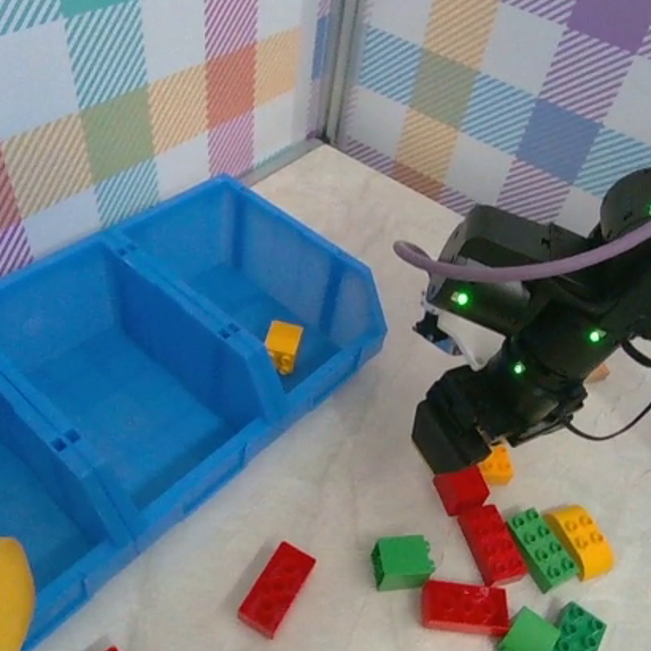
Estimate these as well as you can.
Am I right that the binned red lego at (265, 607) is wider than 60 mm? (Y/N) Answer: N
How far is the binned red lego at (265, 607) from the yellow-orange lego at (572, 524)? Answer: ~275 mm
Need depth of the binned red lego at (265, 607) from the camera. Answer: ~461 mm
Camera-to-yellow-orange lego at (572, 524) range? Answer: ~544 mm
